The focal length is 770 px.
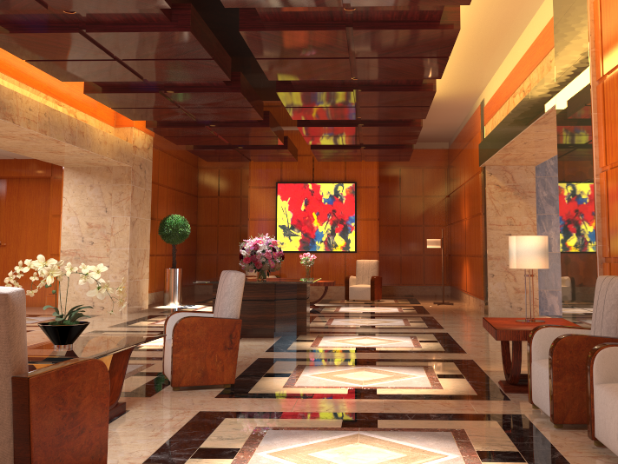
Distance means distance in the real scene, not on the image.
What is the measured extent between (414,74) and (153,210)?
945cm

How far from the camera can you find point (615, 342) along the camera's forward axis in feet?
16.2

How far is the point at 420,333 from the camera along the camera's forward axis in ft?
36.0

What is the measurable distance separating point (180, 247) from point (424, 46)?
12870 millimetres

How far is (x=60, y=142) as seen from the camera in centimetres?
1142

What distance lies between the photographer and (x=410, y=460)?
169 inches

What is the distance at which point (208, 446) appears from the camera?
4650 millimetres

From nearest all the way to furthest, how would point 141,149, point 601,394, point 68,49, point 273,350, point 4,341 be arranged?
point 4,341 < point 601,394 < point 68,49 < point 273,350 < point 141,149

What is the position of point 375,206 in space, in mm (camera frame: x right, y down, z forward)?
(1639, -634, 18935)

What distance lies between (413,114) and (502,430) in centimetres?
756

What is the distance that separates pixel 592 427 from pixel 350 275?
1443cm

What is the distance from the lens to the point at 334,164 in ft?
62.5

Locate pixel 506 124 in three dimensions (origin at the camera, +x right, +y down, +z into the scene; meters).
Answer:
(2.94, -1.59, 11.26)

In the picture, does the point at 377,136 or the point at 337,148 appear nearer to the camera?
the point at 377,136

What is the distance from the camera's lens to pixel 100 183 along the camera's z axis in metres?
14.7

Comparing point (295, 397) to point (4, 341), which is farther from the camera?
point (295, 397)

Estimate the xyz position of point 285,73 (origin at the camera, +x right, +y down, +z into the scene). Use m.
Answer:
(-0.29, -1.92, 9.21)

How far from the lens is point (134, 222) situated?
14.8m

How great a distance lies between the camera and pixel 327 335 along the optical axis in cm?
1066

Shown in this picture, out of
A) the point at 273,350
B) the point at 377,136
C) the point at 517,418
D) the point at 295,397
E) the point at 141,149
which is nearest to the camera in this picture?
the point at 517,418

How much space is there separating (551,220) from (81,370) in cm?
1171

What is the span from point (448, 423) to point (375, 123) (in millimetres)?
8498

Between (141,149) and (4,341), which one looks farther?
(141,149)
